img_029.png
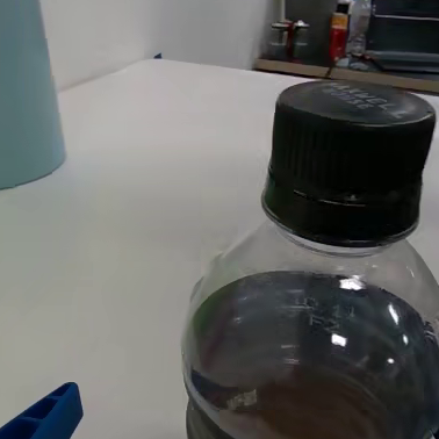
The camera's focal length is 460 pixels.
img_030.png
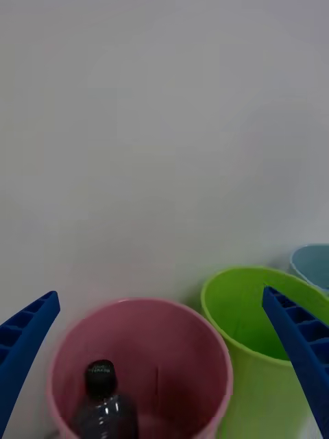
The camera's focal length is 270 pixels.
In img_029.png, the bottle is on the right.
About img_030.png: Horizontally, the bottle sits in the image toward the left.
